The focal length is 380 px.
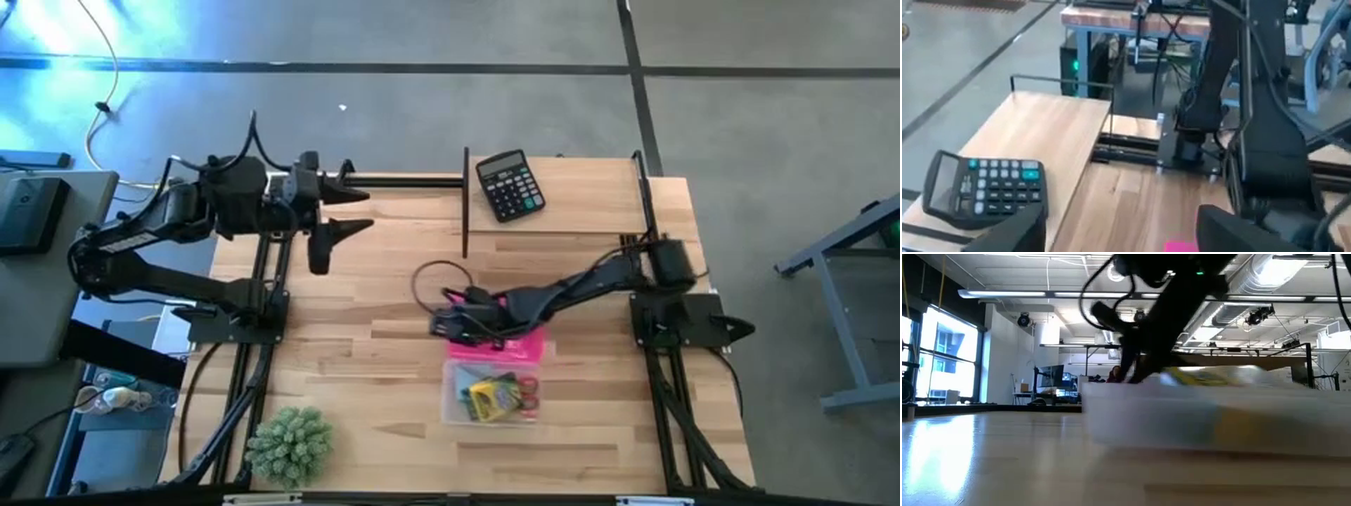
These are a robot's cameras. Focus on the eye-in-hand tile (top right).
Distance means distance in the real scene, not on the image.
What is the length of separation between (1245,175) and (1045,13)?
15.783ft

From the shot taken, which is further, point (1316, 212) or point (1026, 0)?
point (1026, 0)

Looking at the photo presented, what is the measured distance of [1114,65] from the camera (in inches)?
114.79

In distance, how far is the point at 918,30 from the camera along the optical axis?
4.25 meters

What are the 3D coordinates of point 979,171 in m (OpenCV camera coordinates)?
(-0.197, 0.062, 0.490)

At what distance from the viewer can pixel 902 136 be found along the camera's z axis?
2.48 meters

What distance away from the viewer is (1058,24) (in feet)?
14.88

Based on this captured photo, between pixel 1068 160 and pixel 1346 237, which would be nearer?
pixel 1068 160

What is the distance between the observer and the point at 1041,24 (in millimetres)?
4509

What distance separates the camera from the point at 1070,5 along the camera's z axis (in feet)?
6.43

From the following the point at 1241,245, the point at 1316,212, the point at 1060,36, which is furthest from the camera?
the point at 1060,36

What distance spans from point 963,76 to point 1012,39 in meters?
0.97

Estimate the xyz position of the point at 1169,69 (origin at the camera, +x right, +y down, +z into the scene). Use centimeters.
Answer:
(31.5, -42.3, 294.8)

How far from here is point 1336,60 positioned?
8.322 ft

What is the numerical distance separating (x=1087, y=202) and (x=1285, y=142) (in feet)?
1.38

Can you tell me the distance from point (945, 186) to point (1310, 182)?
0.41 m

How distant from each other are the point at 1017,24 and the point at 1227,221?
4.73 m

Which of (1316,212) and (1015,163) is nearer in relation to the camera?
(1316,212)

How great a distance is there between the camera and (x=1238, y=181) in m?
0.38

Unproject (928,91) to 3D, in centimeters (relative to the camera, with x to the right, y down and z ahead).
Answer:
(-164.3, -28.8, 303.4)

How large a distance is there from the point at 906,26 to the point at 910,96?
174.1 centimetres

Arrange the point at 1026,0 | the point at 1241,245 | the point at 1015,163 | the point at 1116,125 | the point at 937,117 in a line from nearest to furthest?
1. the point at 1241,245
2. the point at 1015,163
3. the point at 1116,125
4. the point at 937,117
5. the point at 1026,0

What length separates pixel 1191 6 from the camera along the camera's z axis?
6.299 ft
